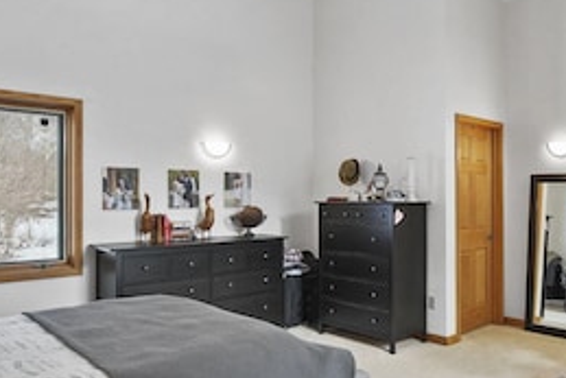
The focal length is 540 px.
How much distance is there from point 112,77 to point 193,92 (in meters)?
0.68

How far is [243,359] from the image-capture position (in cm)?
223

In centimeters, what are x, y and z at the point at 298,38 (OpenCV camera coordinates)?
(24, -162, 594)

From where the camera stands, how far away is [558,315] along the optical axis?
15.6 ft

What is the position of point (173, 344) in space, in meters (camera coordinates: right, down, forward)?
(-0.40, 0.63, 2.37)

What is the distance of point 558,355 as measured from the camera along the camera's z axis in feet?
13.4

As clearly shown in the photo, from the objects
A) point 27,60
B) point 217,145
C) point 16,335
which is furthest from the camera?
point 217,145

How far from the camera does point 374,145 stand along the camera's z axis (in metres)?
5.33

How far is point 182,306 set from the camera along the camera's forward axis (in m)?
3.07

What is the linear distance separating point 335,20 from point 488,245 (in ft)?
9.39

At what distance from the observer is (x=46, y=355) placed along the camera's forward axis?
2345mm

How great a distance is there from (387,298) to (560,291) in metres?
1.77

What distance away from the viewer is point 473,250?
4934mm

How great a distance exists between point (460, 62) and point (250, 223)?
2.46m

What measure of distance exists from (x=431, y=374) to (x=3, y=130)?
3629 millimetres

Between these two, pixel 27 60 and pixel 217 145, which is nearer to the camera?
pixel 27 60

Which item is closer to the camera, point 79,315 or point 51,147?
point 79,315

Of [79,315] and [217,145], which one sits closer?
[79,315]

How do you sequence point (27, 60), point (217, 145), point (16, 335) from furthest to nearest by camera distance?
point (217, 145) → point (27, 60) → point (16, 335)

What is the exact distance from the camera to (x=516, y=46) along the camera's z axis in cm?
516

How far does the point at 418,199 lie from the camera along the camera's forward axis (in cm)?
486

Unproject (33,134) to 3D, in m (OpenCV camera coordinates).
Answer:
(-1.78, -0.42, 4.67)

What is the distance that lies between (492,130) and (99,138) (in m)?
3.55
